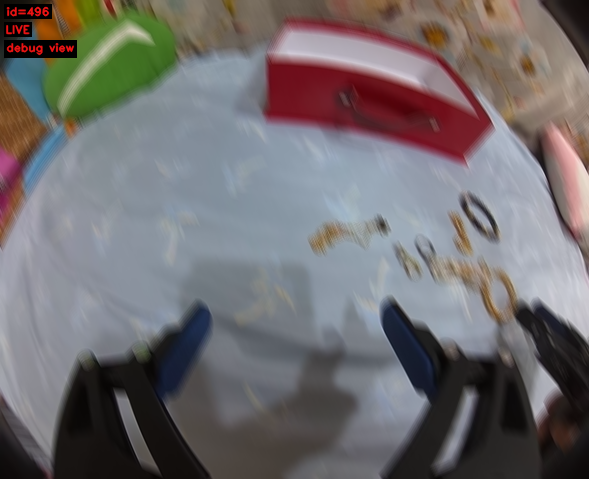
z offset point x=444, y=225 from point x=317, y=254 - 29 mm
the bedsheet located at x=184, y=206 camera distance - 192 mm
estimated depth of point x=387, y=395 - 124 mm
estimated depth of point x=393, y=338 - 96 mm
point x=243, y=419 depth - 111 mm
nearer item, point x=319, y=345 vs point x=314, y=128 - point x=319, y=345
